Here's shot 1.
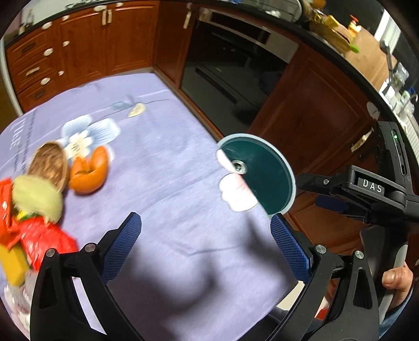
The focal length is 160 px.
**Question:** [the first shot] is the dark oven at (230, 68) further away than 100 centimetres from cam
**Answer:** no

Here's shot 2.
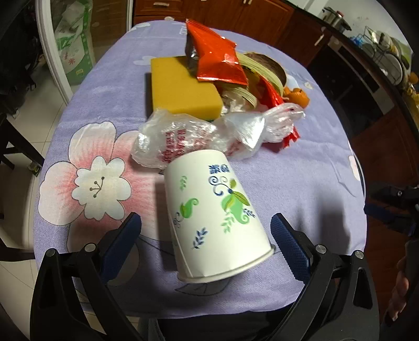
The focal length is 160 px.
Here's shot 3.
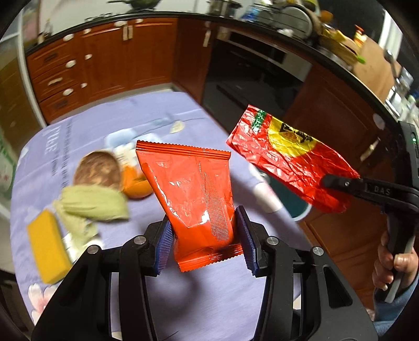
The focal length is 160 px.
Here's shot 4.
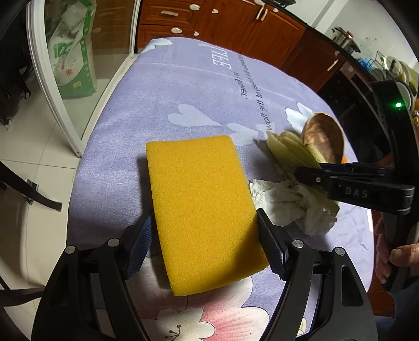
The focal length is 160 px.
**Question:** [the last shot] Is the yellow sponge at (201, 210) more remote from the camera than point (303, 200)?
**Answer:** no

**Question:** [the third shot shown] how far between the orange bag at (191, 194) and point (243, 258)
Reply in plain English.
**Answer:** Roughly 17.8 centimetres in a straight line.

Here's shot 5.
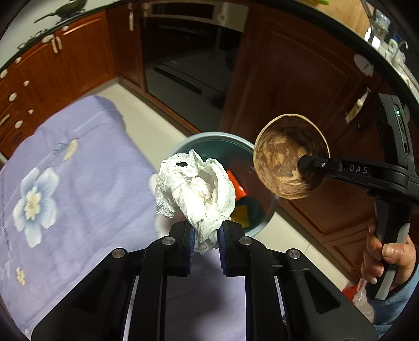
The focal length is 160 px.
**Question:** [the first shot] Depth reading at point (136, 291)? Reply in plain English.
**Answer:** Around 14.4 centimetres.

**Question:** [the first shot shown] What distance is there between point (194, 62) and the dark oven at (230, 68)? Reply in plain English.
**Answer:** My estimate is 28.8 centimetres.

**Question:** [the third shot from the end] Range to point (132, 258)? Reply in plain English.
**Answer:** Point (132, 258) sits about 6.2 centimetres away.

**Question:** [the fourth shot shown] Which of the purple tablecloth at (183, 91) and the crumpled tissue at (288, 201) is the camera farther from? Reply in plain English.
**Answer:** It's the purple tablecloth.

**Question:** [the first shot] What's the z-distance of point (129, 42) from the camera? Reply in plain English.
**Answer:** Around 84.9 centimetres.

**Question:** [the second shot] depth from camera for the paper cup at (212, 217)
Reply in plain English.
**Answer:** Close to 8.8 centimetres.

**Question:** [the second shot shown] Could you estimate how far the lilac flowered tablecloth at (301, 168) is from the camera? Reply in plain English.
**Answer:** The lilac flowered tablecloth at (301, 168) sits about 20.2 centimetres away.

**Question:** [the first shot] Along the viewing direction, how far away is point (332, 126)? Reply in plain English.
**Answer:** The depth is 38.5 centimetres.

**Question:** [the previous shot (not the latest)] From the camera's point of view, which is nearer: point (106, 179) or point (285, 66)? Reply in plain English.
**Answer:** Point (106, 179) is the nearer one.

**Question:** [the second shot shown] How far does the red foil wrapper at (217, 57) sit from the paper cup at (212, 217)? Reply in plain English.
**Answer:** 16.5 centimetres

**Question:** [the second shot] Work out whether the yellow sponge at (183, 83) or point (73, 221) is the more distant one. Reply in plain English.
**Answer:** The yellow sponge at (183, 83) is more distant.

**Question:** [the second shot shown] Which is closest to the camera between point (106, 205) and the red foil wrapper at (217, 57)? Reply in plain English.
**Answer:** Point (106, 205) is closest.

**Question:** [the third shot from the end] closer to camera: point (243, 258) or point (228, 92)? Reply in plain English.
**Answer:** That would be point (243, 258).

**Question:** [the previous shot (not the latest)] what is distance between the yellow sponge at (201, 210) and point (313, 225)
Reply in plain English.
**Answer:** About 13.3 centimetres.

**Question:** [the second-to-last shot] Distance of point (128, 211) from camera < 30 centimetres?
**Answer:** yes

